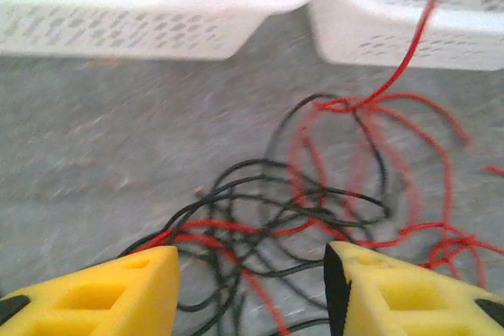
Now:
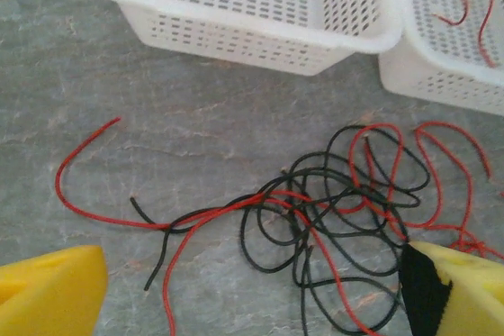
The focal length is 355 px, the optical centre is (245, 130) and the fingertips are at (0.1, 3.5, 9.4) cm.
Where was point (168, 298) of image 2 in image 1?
out of view
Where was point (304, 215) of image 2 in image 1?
[231, 251]
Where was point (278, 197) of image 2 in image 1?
[194, 231]
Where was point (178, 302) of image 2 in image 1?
out of view
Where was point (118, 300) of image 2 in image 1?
out of view
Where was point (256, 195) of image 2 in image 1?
[162, 234]
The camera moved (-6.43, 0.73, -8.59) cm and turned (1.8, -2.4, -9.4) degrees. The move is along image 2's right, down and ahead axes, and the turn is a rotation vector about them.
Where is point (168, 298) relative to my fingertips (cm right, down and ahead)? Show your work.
Same point in image 1: out of view, so can't triangulate
Estimated depth ≈ 27.1 cm
Right of the camera = (x - centre x) * depth / focal length = (168 - 245) * 27.1 / 355 = -5.9 cm
Down from the camera = (y - centre y) * depth / focal length = (298 - 130) * 27.1 / 355 = 12.8 cm
From the fingertips = (right, down, depth) - fingertips = (-5.9, 12.8, 27.1) - (0.1, 3.5, 9.4) = (-6.0, 9.3, 17.7) cm
Would the fingertips close on that exact spot? no
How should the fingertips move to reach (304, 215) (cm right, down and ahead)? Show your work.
Same point in image 1: (231, 251)
Lens distortion: small
With the camera's turn undone = (231, 251) rotated by (-1.8, 2.4, 9.4) degrees = (225, 261)
Shift in x = 225 - 304 = -79 px
Pixels from centre = 225 - 245 = -20 px
Depth = (focal length * move right - pixels from centre * move ahead) / shift = (355 * (-6.43) - (-20) * (-8.59)) / (-79) = (-2282.65 - 171.8) / (-79) = -2454.45 / (-79) = 31.1 cm
Right of the camera = (x - centre x) * depth / focal length = (304 - 245) * 31.1 / 355 = 5.2 cm
Down from the camera = (y - centre y) * depth / focal length = (215 - 130) * 31.1 / 355 = 7.4 cm
From the fingertips = (right, down, depth) - fingertips = (5.2, 7.4, 31.1) - (0.1, 3.5, 9.4) = (5.1, 3.9, 21.7) cm
Would the fingertips close on that exact spot? no
